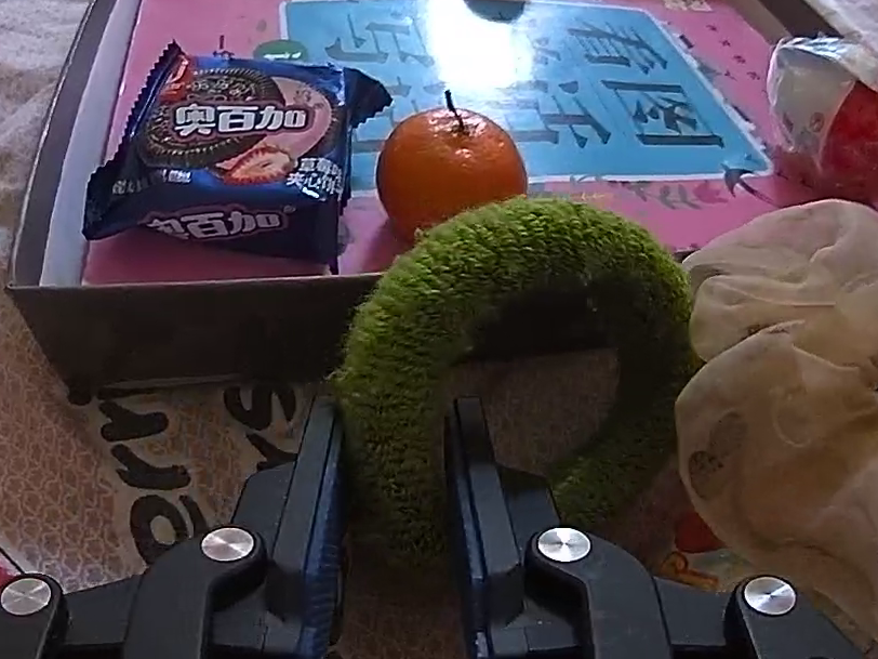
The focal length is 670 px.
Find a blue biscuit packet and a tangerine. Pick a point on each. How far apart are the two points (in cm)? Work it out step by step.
Blue biscuit packet: at (230, 153), depth ~ 15.9 cm
Tangerine: at (447, 158), depth ~ 16.1 cm
Offset in the image plane ~ 5.3 cm
Depth offset = 16.1 - 15.9 = 0.2 cm
Straight-line distance = sqrt(offset in the image plane**2 + depth offset**2) = sqrt(5.3**2 + 0.2**2) = 5.3 cm
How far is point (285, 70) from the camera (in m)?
0.177
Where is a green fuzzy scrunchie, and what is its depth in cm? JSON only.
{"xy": [416, 324], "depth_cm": 10.4}
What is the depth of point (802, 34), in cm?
27.2
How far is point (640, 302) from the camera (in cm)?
11.1
